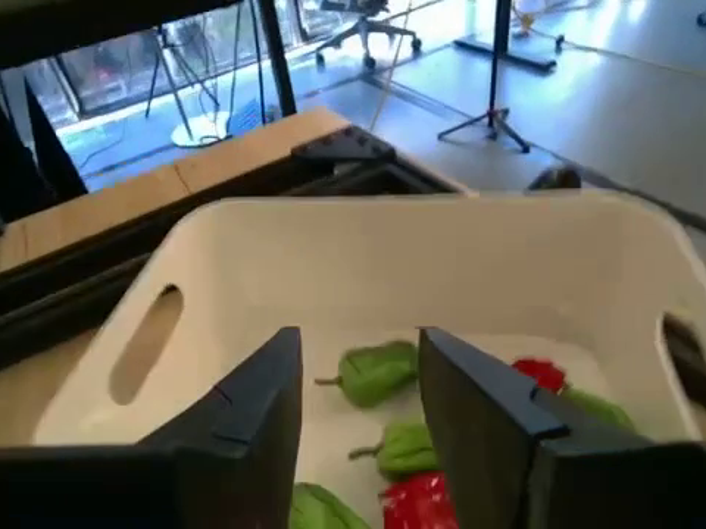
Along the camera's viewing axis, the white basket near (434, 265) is 21 centimeters out.
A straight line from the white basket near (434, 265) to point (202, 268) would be 10 centimeters long.
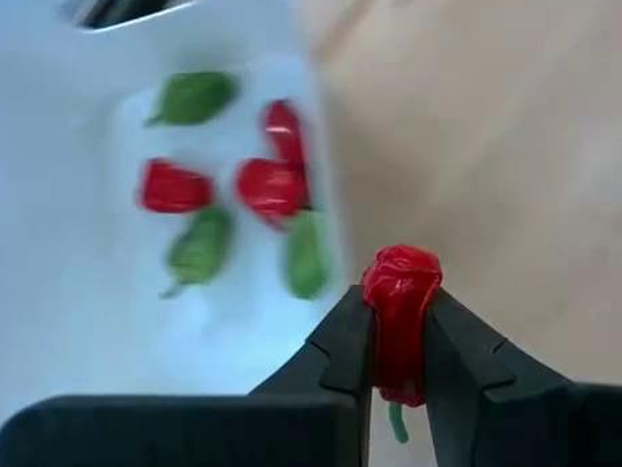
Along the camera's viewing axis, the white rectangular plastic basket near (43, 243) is 19 centimeters out.
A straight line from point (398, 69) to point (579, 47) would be 8 centimeters long.
